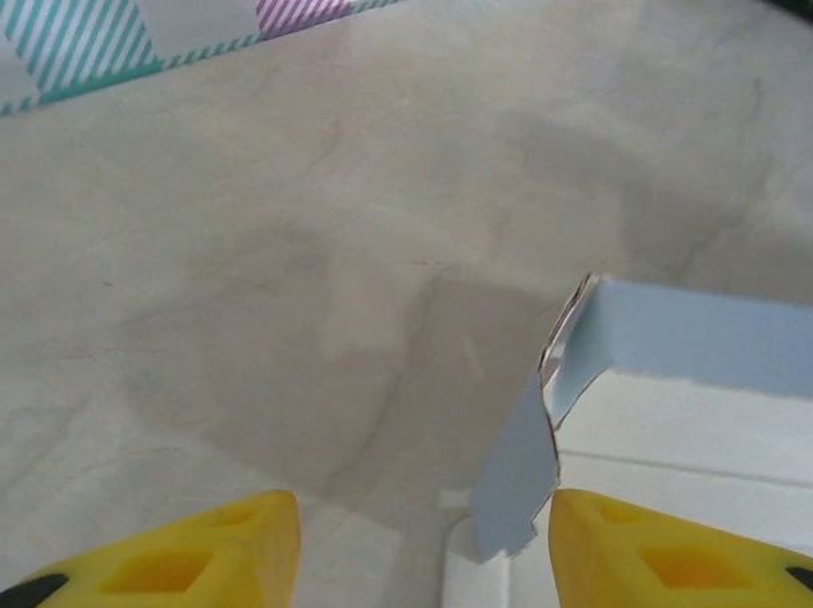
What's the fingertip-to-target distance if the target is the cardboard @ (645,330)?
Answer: 84 millimeters
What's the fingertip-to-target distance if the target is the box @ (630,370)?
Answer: 72 millimeters
